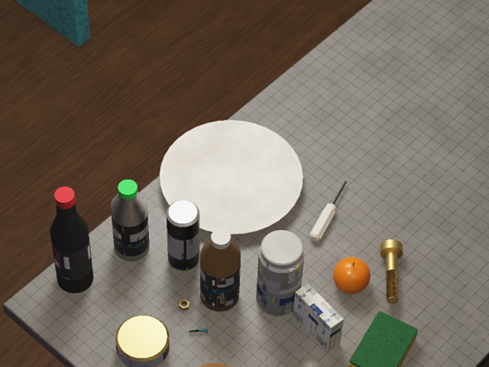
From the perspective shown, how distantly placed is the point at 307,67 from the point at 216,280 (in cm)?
56.5

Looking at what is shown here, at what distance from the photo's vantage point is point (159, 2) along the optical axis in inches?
139.37

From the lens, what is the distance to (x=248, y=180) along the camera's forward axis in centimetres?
243.4

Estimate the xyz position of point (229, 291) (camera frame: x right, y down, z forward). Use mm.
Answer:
(-24, 173, 2236)

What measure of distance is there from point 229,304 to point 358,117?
0.472 meters

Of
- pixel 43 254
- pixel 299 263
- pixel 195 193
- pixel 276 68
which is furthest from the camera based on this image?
pixel 276 68

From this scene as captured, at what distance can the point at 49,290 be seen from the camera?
2.293 meters

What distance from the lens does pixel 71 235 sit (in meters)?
2.171

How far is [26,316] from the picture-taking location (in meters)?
2.262

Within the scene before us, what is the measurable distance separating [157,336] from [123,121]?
117.5 centimetres

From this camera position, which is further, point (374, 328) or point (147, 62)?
point (147, 62)

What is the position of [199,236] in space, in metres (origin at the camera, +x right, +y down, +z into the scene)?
(-0.074, 0.086, 2.274)

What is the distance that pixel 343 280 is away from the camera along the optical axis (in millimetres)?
2266

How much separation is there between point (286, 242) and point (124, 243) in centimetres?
28.7

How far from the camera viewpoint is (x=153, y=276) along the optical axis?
231.5 centimetres

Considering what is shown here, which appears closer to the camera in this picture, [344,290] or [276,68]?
[344,290]

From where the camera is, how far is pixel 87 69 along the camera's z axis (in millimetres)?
3399
